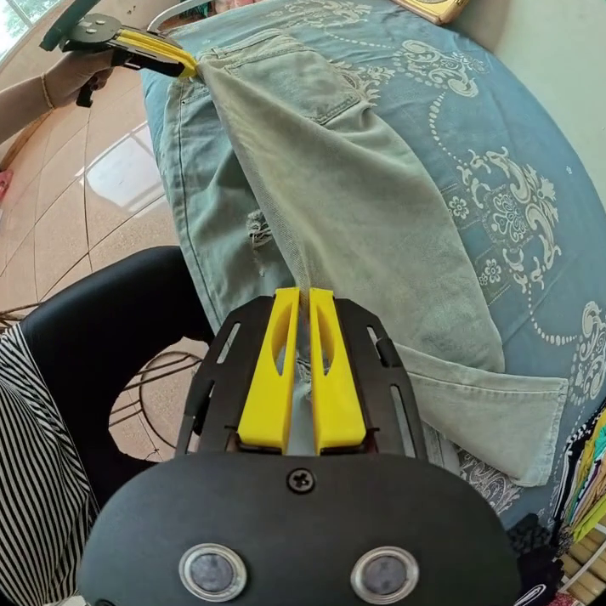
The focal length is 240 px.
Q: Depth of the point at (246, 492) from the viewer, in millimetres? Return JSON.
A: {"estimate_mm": 42}
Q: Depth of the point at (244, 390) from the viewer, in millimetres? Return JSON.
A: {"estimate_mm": 71}
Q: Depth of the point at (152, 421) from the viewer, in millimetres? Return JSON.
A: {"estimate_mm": 823}
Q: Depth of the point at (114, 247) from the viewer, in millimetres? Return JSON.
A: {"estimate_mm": 857}
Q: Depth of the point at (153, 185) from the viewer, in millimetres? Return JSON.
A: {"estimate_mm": 884}
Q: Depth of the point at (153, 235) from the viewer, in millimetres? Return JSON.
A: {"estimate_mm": 857}
